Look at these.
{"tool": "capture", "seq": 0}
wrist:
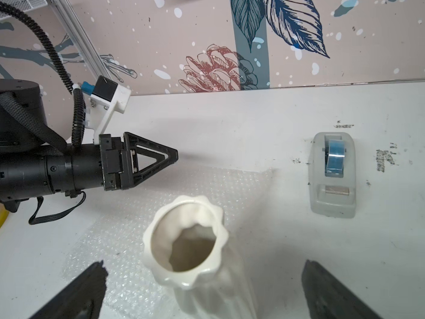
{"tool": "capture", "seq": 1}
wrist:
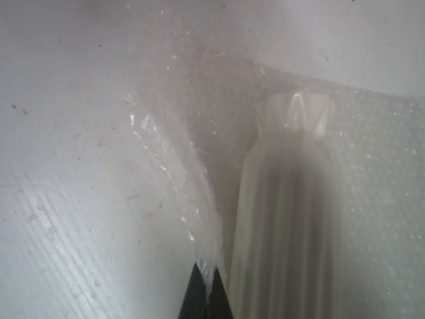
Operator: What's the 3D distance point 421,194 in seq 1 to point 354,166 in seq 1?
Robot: About 8.2 cm
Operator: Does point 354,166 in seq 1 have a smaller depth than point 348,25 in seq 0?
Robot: Yes
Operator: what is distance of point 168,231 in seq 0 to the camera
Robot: About 13.5 cm
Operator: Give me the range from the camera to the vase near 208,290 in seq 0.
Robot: About 11.5 cm
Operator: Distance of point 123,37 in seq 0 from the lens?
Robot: About 65.5 cm
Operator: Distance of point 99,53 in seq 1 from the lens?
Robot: About 14.0 cm
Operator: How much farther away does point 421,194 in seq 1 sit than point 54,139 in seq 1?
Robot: About 7.7 cm
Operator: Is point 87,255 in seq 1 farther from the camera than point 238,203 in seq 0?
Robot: No
